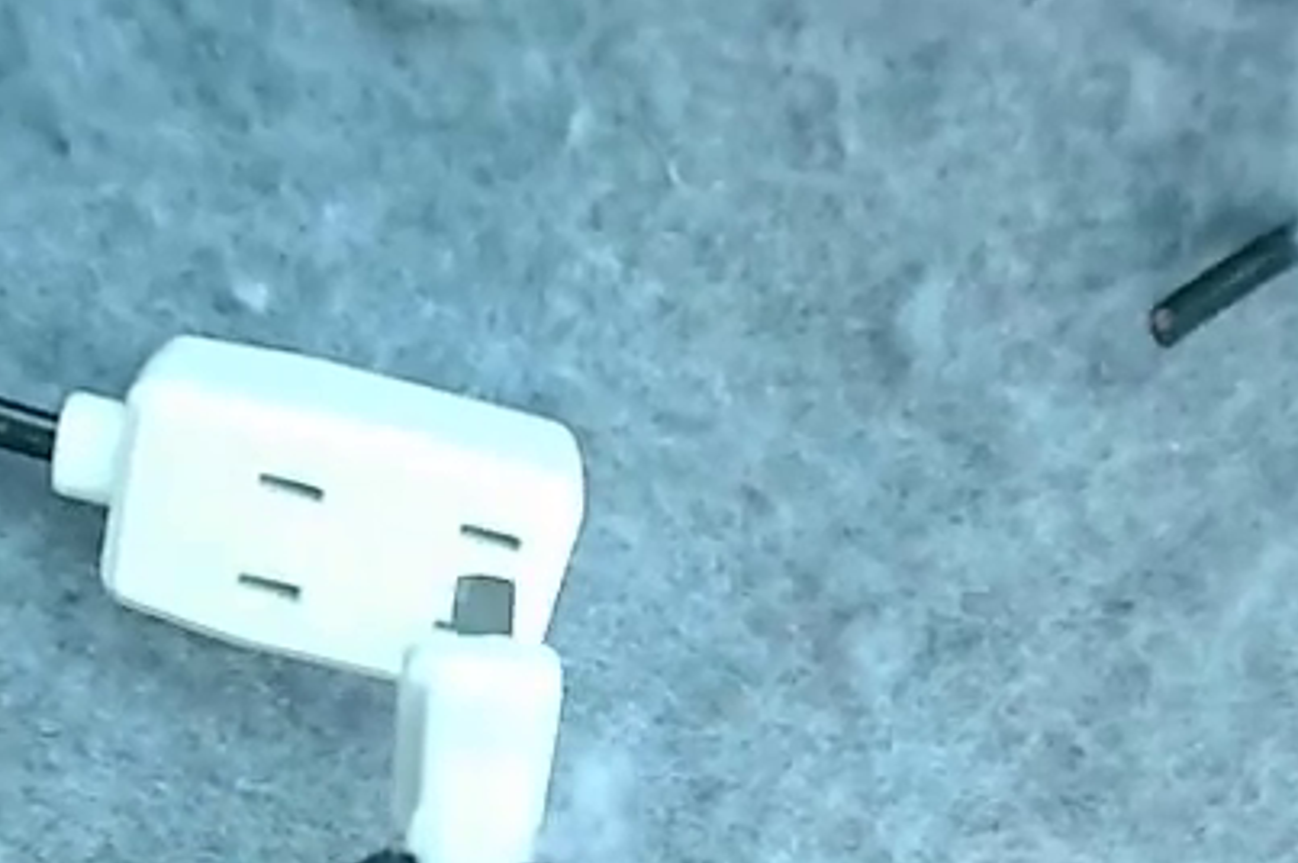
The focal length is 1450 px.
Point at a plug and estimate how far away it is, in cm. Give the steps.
Pixel: (301, 507)
Endpoints: (55, 450), (564, 567)
Apparent span = sqrt((564 - 55)^2 + (567 - 450)^2) = 522 px
Physical span: about 5.8 cm
Depth = focal length * physical span / apparent span = 1450 * 5.8 / 522 = 16.1 cm
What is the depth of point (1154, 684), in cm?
18.9
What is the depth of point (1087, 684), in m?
0.189
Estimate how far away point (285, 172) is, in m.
0.159
